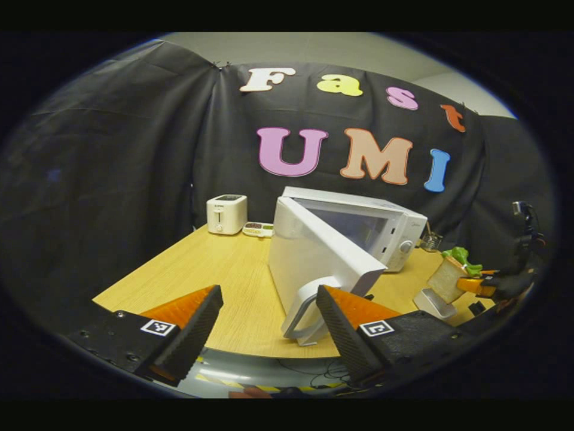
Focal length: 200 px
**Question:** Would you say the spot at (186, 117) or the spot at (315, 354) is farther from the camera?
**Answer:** the spot at (186, 117)

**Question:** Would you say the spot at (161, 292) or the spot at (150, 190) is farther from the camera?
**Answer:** the spot at (150, 190)

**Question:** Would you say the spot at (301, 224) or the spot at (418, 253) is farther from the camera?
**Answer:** the spot at (418, 253)

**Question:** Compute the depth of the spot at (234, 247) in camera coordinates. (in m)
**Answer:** 0.616 m

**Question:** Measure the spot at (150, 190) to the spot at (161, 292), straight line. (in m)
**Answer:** 0.497 m

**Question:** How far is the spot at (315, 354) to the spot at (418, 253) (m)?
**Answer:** 0.733 m

